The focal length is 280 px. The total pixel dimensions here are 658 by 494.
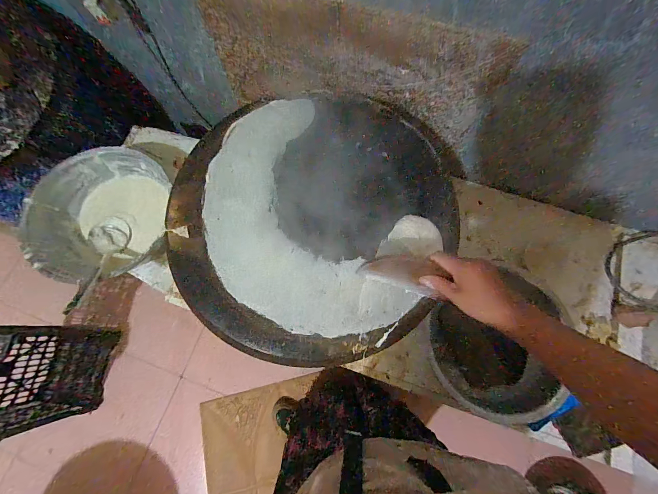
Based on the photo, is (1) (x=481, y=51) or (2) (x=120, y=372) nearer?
(1) (x=481, y=51)

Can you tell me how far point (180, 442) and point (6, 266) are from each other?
884mm

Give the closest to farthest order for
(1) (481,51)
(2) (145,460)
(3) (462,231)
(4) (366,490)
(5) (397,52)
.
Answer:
(4) (366,490) → (1) (481,51) → (5) (397,52) → (3) (462,231) → (2) (145,460)

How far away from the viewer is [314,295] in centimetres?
47.0

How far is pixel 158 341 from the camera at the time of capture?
1.19 meters

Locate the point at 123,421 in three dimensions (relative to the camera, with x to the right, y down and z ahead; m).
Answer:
(-0.782, 0.662, 1.071)

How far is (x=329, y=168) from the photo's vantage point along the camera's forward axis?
52.5cm

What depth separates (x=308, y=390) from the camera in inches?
44.94

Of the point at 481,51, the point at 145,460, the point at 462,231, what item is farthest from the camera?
the point at 145,460

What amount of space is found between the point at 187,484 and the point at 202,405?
11.16 inches

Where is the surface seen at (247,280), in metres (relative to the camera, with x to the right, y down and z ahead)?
(-0.138, 0.056, 0.477)

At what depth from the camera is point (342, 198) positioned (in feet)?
1.69

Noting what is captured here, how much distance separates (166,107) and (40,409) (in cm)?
106.9

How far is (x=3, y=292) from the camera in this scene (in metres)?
0.95

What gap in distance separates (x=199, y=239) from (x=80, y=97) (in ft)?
2.02

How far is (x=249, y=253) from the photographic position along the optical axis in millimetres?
491

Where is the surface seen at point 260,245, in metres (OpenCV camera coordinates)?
(-0.120, -0.002, 0.494)

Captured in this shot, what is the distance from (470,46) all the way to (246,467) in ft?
4.63

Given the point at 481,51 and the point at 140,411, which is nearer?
the point at 481,51

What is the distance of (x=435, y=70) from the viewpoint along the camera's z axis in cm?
55.9

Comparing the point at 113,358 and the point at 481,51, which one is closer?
the point at 481,51

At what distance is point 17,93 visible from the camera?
620 mm

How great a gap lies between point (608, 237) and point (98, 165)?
134.1 centimetres
